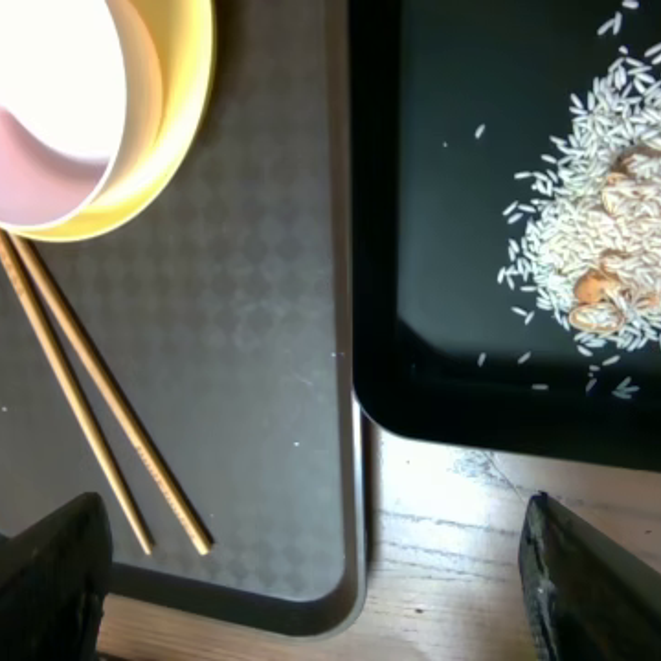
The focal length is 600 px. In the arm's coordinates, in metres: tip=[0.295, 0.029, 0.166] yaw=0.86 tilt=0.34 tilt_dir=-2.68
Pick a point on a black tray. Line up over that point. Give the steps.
Black tray: pixel (463, 63)
Spot straight below the gripper: (439, 296)
Gap right in the picture ≈ 0.003 m
Gap up in the picture ≈ 0.091 m
Picture right, in the arm's axes = (cos(yaw), sin(yaw)) = (cos(0.86), sin(0.86)) = (0.652, 0.758)
Picture up, in the arm's axes = (-sin(yaw), cos(yaw)) = (-0.758, 0.652)
Move = gap right * picture right + gap up * picture up = 0.003 * (0.652, 0.758) + 0.091 * (-0.758, 0.652) = (-0.067, 0.062) m
New position = tip + move = (0.295, 0.029) + (-0.067, 0.062) = (0.228, 0.091) m
Length of the move = sqrt((-0.067)^2 + 0.062^2) = 0.091 m
Lined up before moving (within 0.02 m)? 0.091 >= 0.02, so no
